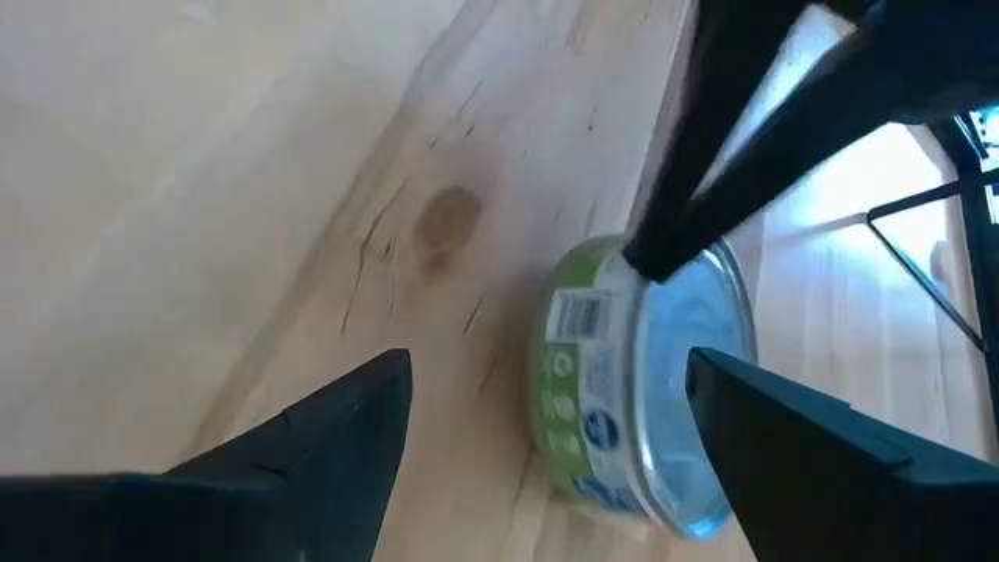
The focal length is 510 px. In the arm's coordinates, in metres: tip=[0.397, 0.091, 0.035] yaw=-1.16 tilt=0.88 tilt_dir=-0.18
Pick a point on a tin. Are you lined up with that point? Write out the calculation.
Tin: at (648, 392)
Spot straight below the gripper: (460, 389)
Gap right in the picture: about 0.024 m
Gap up in the picture: about -0.004 m
Picture right, in the arm's axes = (cos(yaw), sin(yaw)) = (cos(-1.16), sin(-1.16)) = (0.399, -0.917)
Picture up, in the arm's axes = (-sin(yaw), cos(yaw)) = (0.917, 0.399)
Move = gap right * picture right + gap up * picture up = 0.024 * (0.399, -0.917) + (-0.004) * (0.917, 0.399) = (0.006, -0.024) m
New position = tip + move = (0.397, 0.091) + (0.006, -0.024) = (0.403, 0.067) m
Distance to move = sqrt(0.006^2 + (-0.024)^2) = 0.025 m
Lined up (within 0.02 m)? 0.025 >= 0.02, so no
